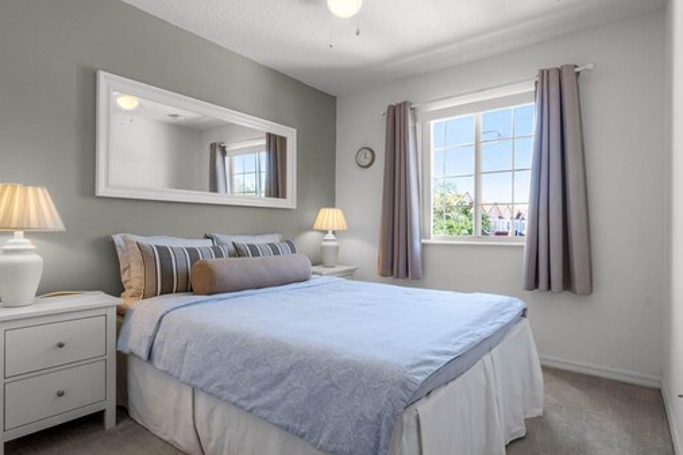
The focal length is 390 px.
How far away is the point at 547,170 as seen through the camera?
2940 millimetres

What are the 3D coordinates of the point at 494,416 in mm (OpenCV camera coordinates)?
(626, 772, 1585)

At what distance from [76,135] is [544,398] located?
132 inches

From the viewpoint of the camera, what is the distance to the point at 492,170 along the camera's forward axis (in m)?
3.46

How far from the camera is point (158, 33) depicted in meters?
2.79

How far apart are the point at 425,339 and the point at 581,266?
6.52 ft

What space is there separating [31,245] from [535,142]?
3.36m

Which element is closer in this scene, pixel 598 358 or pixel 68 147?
pixel 68 147

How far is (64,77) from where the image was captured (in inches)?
91.5

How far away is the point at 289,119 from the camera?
3.85 metres

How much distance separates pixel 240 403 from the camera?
1.49m

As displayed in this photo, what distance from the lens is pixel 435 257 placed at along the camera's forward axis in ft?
12.1

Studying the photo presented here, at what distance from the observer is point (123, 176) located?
259 cm

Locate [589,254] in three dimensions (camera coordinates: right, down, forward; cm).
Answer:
(181, 20, 285)

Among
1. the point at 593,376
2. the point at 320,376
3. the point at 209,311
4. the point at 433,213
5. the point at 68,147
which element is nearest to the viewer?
the point at 320,376

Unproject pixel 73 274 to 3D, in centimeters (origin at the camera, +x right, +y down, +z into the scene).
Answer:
(-164, 29, 234)

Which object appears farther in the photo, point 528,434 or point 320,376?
point 528,434

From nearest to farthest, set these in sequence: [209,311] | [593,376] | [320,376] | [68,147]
[320,376]
[209,311]
[68,147]
[593,376]

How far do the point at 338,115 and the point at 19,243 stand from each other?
3275 millimetres

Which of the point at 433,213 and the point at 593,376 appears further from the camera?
the point at 433,213

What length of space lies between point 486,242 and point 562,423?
1602mm

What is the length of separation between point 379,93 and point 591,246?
2.45m

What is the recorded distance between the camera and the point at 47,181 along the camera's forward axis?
2.25 metres
